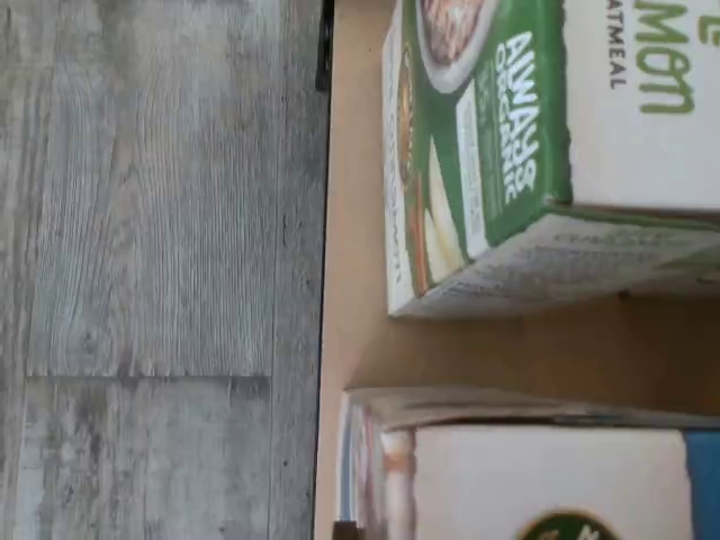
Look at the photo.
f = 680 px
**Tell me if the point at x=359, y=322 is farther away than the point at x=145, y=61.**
No

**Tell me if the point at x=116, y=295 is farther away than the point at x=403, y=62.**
Yes

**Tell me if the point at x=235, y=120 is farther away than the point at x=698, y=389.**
Yes

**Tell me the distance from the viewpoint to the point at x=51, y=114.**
39.5 cm

